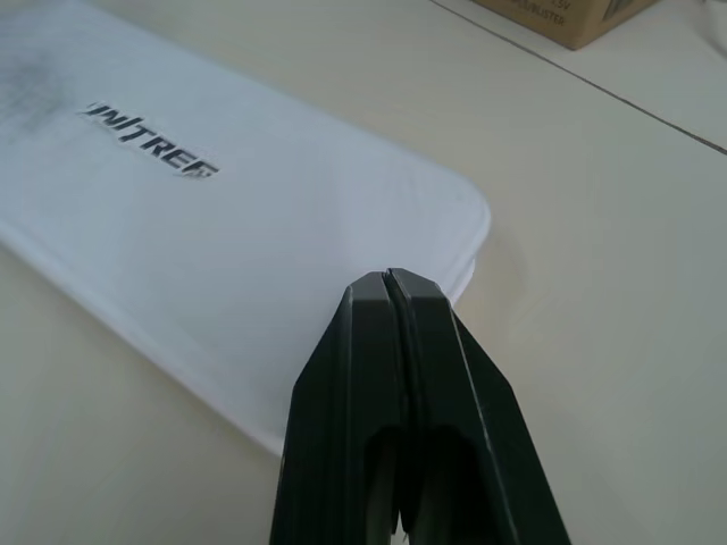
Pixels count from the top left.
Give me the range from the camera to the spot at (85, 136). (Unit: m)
0.135m
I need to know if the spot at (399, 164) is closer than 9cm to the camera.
no
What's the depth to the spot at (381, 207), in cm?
11.7cm
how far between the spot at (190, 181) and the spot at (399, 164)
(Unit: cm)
5.8cm
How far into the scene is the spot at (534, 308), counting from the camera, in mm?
128mm
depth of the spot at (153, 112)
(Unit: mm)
141mm
